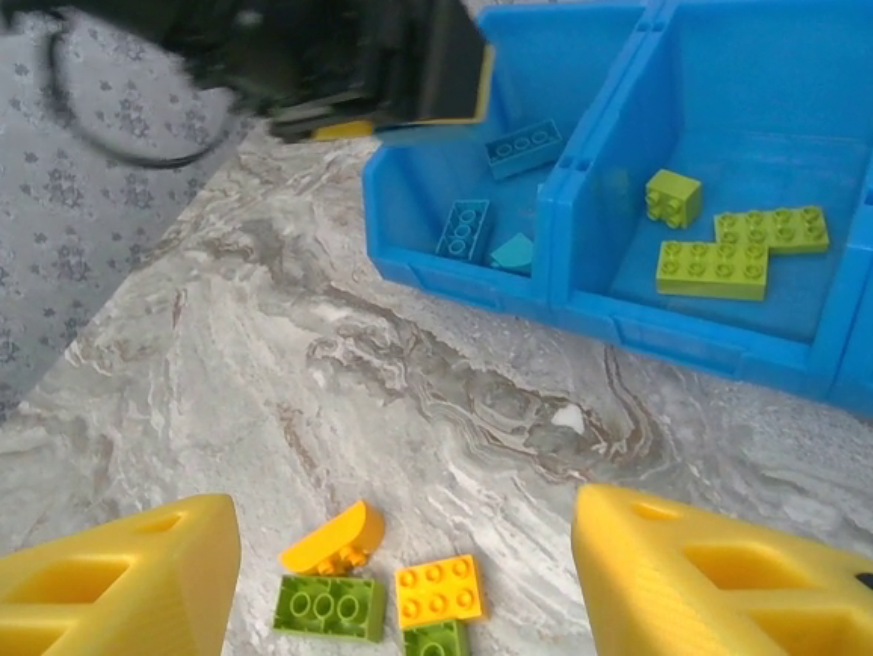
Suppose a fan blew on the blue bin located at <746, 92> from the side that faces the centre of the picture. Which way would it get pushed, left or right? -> right
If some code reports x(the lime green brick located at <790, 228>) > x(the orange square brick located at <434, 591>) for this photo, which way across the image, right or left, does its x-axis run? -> right
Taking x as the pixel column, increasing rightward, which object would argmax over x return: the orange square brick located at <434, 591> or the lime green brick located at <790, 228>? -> the lime green brick
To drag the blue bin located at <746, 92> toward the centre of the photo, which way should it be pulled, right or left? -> left
